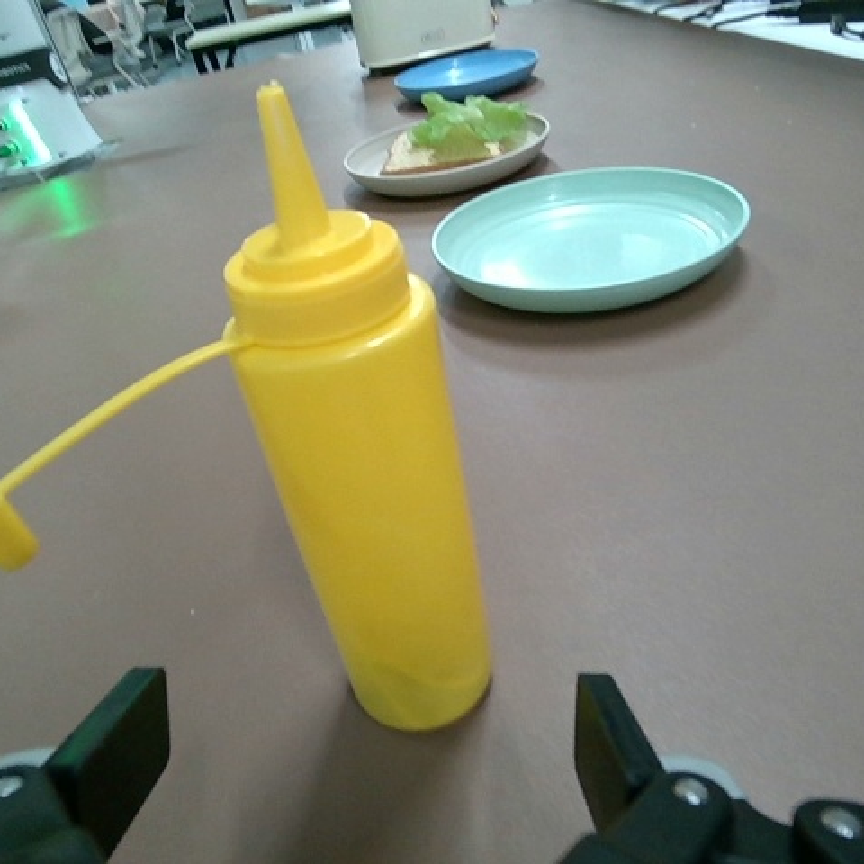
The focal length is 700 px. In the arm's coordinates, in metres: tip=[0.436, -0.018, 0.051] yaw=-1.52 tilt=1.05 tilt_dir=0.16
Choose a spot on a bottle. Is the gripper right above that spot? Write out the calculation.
Bottle: pixel (357, 488)
Where the gripper would land: (423, 801)
Offset right in the picture ≈ 0.005 m, after correcting for the viewing angle (in raw pixels, the point is left of the landing spot)
Offset up in the picture ≈ 0.021 m
Picture right, in the arm's axes = (cos(yaw), sin(yaw)) = (cos(-1.52), sin(-1.52)) = (0.051, -0.999)
Picture up, in the arm's axes = (-sin(yaw), cos(yaw)) = (0.999, 0.051)
Move = offset right × picture right + offset up × picture up = 0.005 × (0.051, -0.999) + 0.021 × (0.999, 0.051) = (0.021, -0.004) m
New position = tip + move = (0.436, -0.018) + (0.021, -0.004) = (0.457, -0.022) m
Distance to move = √(0.021² + (-0.004)²) = 0.021 m
Lined up (within 0.02 m)? 0.021 ≥ 0.02, so no
